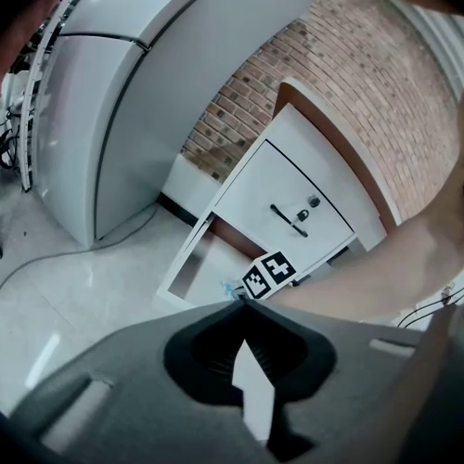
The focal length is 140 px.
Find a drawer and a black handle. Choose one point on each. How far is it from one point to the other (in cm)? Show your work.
Drawer: pixel (268, 180), depth ≈ 27.0 cm
Black handle: pixel (273, 206), depth ≈ 28.8 cm
Gap across the image ≈ 5.1 cm
Depth gap = 28.8 − 27.0 = 1.8 cm
Distance = √(gap across the image² + depth gap²) = √(5.1² + 1.8²) = 5.4 cm
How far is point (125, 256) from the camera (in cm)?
52.2
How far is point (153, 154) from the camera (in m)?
0.480
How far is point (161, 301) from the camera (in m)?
0.181
